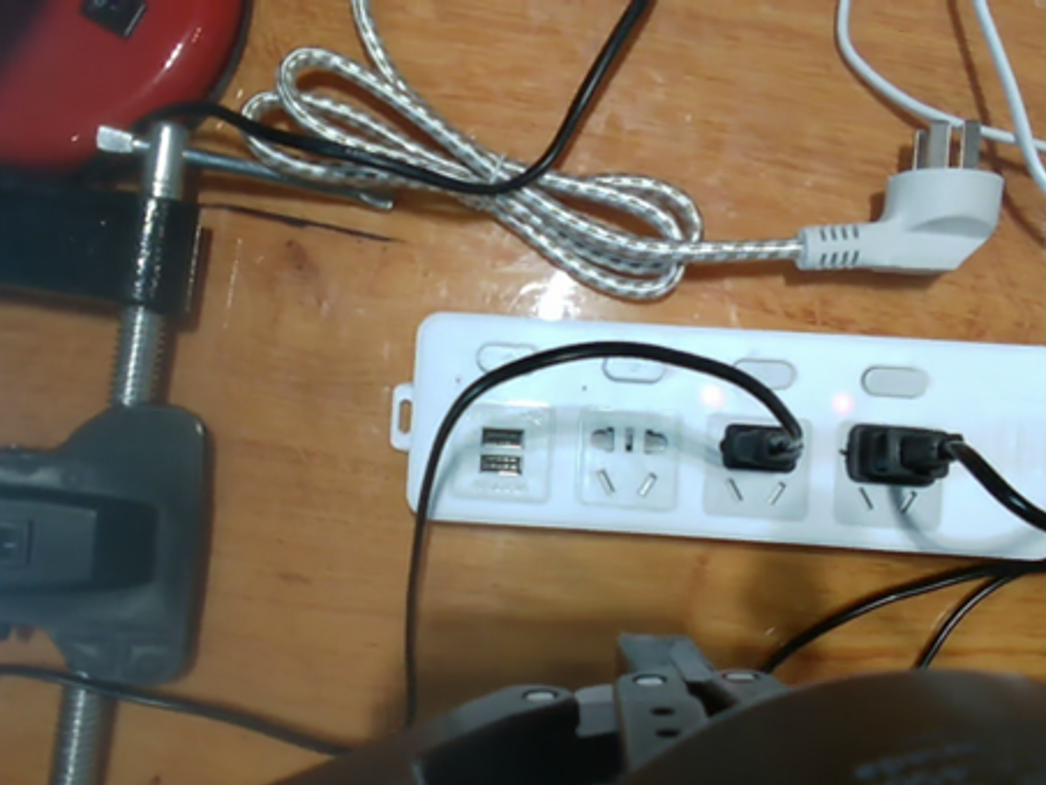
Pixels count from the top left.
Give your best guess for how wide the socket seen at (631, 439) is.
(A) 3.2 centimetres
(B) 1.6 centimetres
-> A
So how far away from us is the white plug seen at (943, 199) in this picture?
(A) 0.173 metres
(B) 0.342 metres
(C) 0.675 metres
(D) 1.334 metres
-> B
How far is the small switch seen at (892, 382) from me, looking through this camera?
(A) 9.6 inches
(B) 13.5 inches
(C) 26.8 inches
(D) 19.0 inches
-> B
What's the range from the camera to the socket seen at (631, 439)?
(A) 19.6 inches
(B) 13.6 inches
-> B
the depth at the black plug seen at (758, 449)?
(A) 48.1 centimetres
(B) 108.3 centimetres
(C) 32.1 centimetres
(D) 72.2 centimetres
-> C
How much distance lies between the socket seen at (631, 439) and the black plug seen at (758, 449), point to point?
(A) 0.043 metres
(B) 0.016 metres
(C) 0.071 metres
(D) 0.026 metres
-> A
